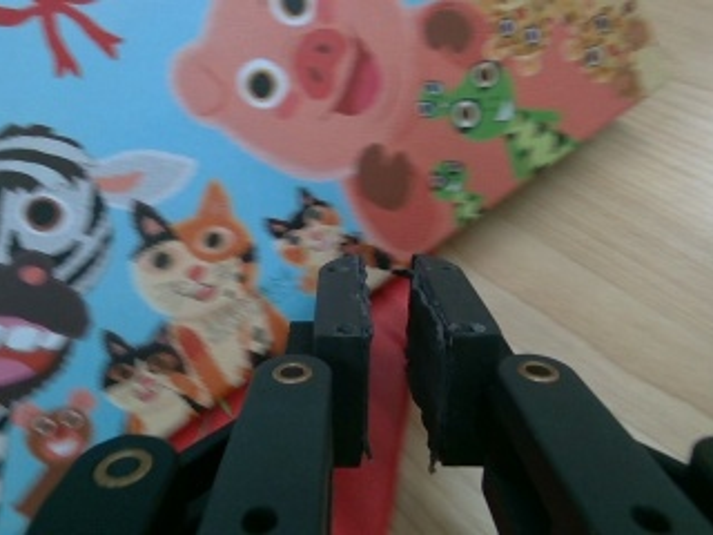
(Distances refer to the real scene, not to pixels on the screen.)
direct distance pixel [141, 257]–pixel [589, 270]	4.4 in.
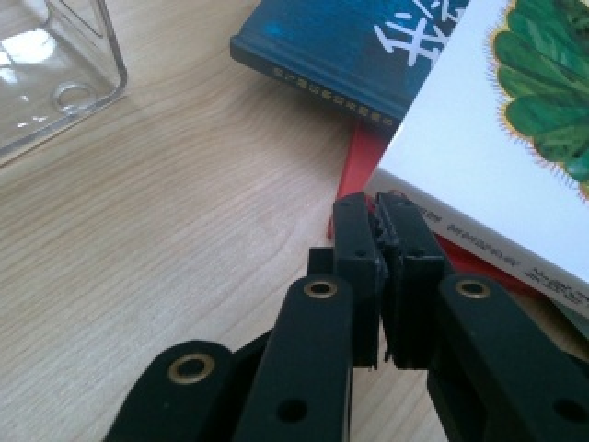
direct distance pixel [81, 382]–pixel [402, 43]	6.3 in.
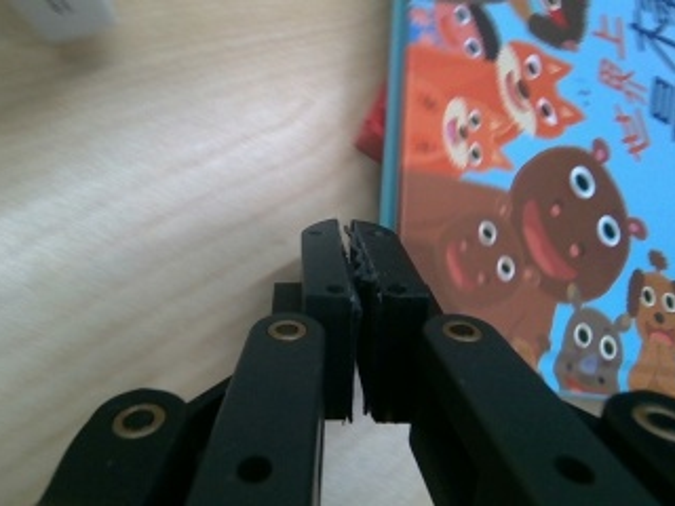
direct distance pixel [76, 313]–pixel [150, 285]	0.6 in.
